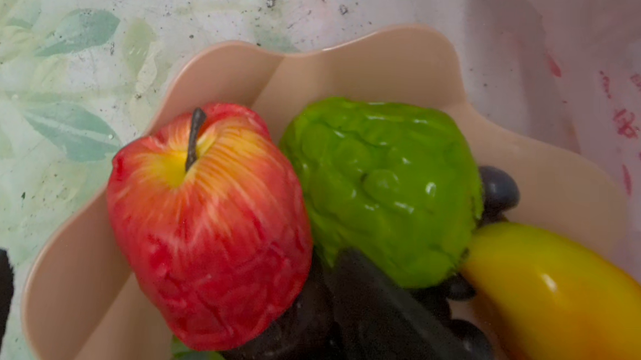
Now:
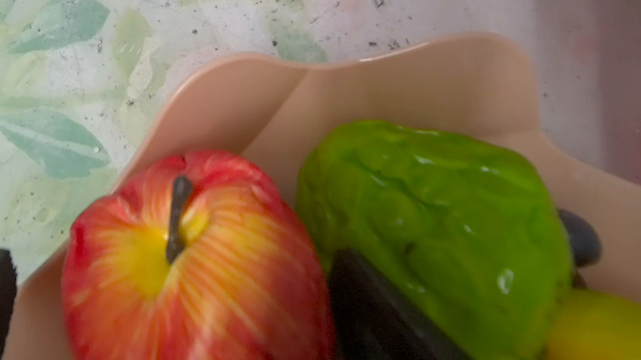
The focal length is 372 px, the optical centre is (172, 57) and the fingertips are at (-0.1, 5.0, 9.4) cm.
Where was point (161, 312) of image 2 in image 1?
[182, 192]
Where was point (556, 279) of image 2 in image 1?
[469, 193]
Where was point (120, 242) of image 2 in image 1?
[151, 159]
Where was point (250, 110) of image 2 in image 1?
[238, 92]
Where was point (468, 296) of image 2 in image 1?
[405, 205]
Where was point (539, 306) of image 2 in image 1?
[457, 211]
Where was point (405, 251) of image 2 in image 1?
[361, 180]
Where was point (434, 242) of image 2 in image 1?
[380, 171]
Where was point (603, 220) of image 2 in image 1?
[520, 170]
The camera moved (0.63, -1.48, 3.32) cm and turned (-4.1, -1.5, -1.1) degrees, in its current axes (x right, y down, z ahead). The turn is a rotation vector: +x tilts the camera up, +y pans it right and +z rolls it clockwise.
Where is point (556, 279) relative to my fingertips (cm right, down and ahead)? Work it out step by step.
Match in image 1: (469, 193)
Lens distortion: small
Corrected for the turn = (469, 193) rotated by (4.1, 1.5, 1.1) degrees = (475, 172)
Parallax in y = 172 − 279 = -107 px
Pixels from centre = 172 − 57 = 115 px
Depth = (focal length × move down − pixels from centre × move ahead) / parallax = (372 × (-1.48) − 115 × 3.32) / (-107) = (-550.56 − 381.8) / (-107) = -932.36 / (-107) = 8.7 cm
Right of the camera ≈ 9.1 cm
Down from the camera ≈ 4.8 cm
Offset = (right, down, depth) − fingertips = (9.1, 4.8, 8.7) − (-0.1, 5.0, 9.4) = (9.2, -0.2, -0.7) cm
Would the fingertips close on that exact spot? no
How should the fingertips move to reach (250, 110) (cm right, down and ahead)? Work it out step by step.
Match in image 1: (238, 92)
Lens distortion: small
Corrected for the turn = (238, 92) rotated by (4.1, 1.5, 1.1) degrees = (247, 67)
Parallax in y = 67 − 110 = -43 px
Pixels from centre = 67 − 57 = 10 px
Depth = (focal length × move down − pixels from centre × move ahead) / parallax = (372 × (-1.48) − 10 × 3.32) / (-43) = (-550.56 − 33.2) / (-43) = -583.76 / (-43) = 13.6 cm
Right of the camera = (x − centre x) × depth / focal length = (250 − 172) × 13.6 / 372 = 2.9 cm
Down from the camera = (y − centre y) × depth / focal length = (110 − 57) × 13.6 / 372 = 1.9 cm
Offset = (right, down, depth) − fingertips = (2.9, 1.9, 13.6) − (-0.1, 5.0, 9.4) = (3.0, -3.1, 4.2) cm
Would the fingertips close on that exact spot? no
